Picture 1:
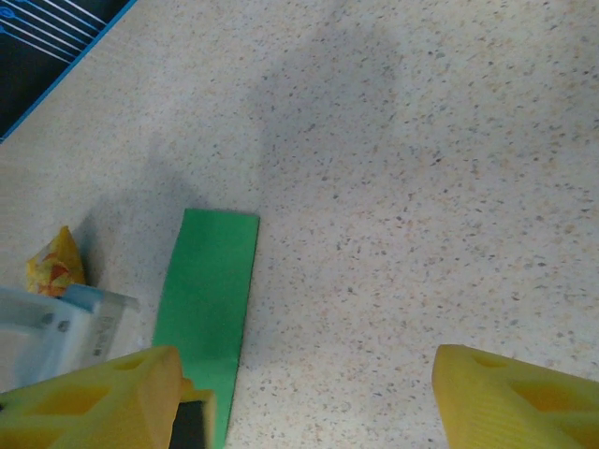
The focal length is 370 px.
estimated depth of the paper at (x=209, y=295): 13 inches
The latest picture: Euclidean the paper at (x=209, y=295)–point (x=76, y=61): 18 inches
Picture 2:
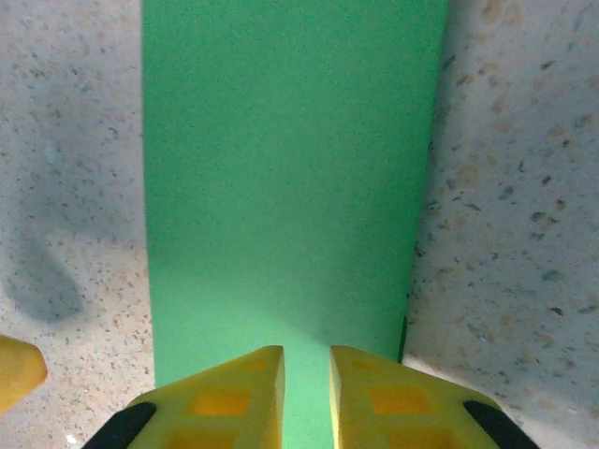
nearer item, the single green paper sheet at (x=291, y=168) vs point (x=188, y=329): the single green paper sheet at (x=291, y=168)
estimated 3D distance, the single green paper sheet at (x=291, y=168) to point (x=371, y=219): 1 inch
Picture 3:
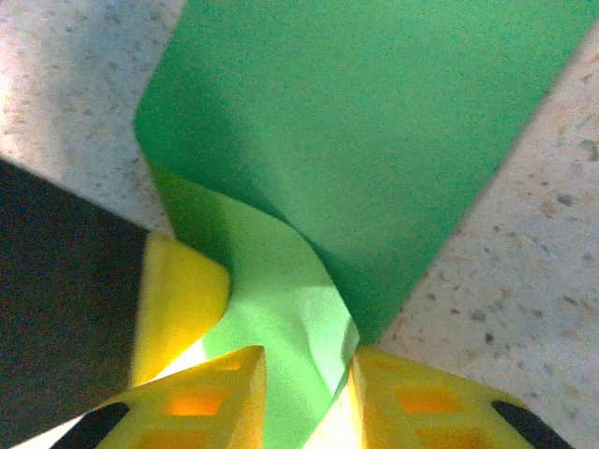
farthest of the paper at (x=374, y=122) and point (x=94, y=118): point (x=94, y=118)
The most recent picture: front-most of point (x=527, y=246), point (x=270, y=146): point (x=527, y=246)
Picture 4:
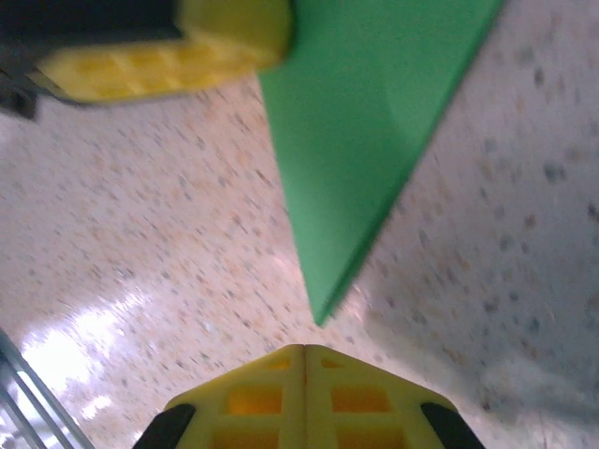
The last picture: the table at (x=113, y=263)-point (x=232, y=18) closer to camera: point (x=232, y=18)
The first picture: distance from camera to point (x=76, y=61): 22 inches
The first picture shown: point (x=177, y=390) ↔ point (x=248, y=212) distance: 9 inches
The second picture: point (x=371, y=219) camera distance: 4 inches
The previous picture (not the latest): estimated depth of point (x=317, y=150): 4 inches
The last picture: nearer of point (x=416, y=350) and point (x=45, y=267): point (x=416, y=350)
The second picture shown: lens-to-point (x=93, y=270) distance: 6 inches
